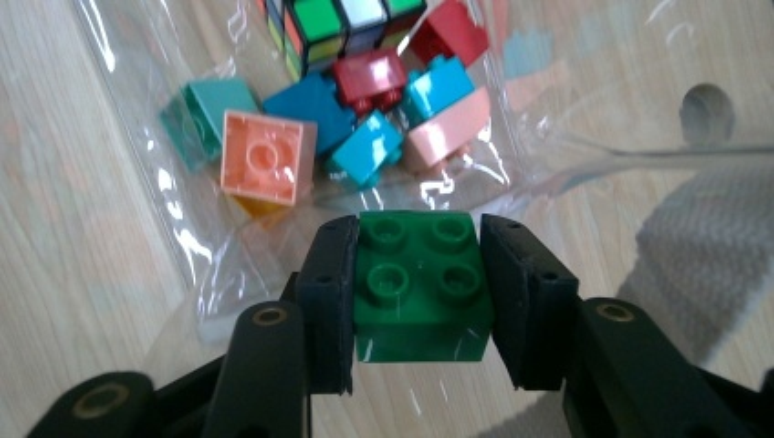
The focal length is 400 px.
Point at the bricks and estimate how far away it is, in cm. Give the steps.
Location: (366, 145)
Opposite edges: (347, 174), (395, 126)
Size in pixels = sqrt((395 - 347)**2 + (174 - 126)**2) = 68 px
Real size ~ 3.2 cm
Distance from the camera = focal length * real size / size in pixels = 400 * 3.2 / 68 = 18.8 cm
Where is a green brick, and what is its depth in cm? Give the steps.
Location: (418, 281)
Opposite edges: (423, 212), (423, 360)
Size in pixels = 360 - 212 = 148 px
Real size ~ 3.7 cm
Distance from the camera = focal length * real size / size in pixels = 400 * 3.7 / 148 = 10.0 cm
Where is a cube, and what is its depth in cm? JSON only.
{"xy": [338, 22], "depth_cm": 15.3}
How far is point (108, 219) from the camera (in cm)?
18.6
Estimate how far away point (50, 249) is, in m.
0.181
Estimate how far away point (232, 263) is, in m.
0.201
